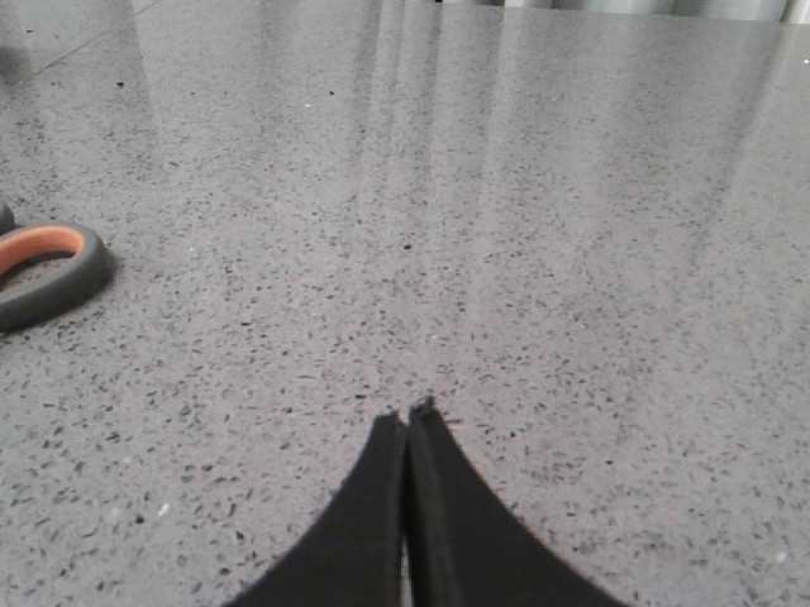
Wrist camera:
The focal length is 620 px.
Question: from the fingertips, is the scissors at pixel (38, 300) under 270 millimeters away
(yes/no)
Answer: yes

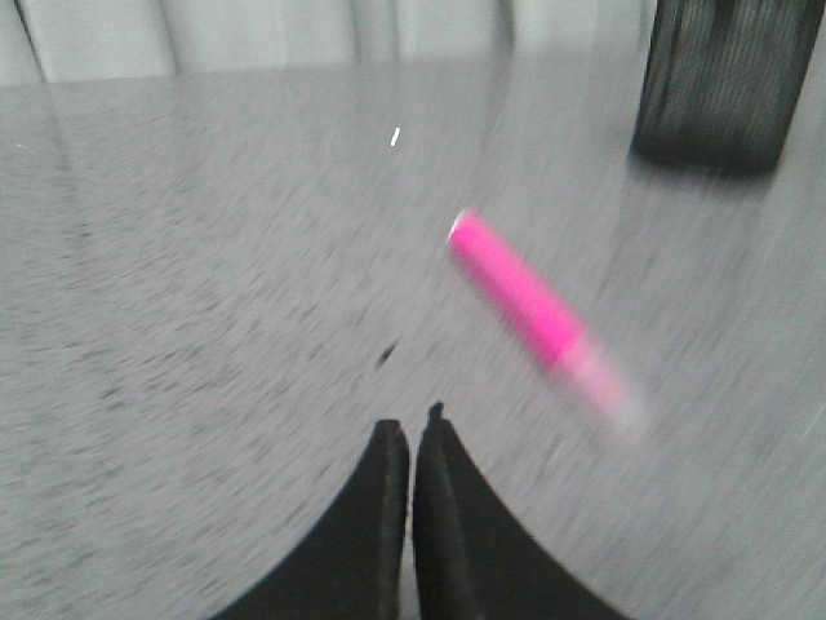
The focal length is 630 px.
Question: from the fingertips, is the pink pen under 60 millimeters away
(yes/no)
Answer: no

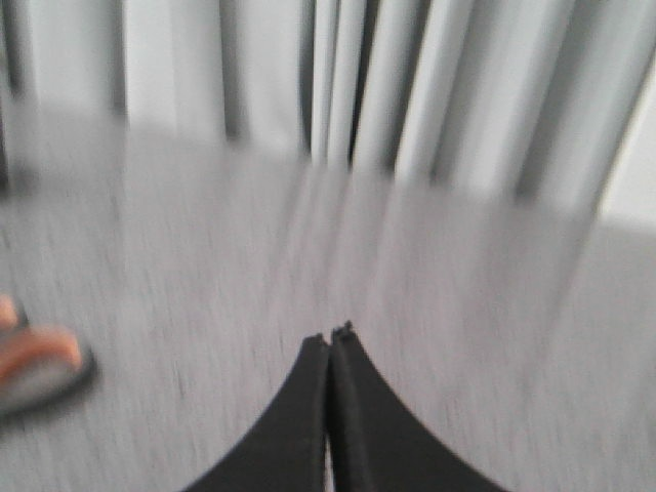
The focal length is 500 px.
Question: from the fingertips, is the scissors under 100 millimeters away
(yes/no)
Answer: no

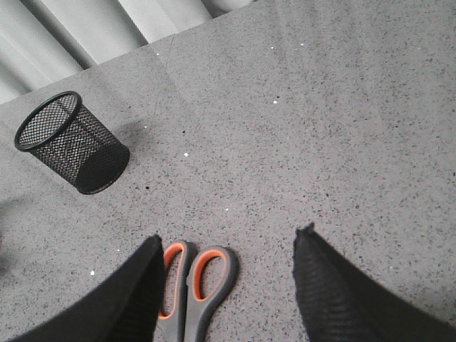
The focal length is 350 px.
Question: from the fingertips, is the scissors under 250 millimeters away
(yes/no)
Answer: yes

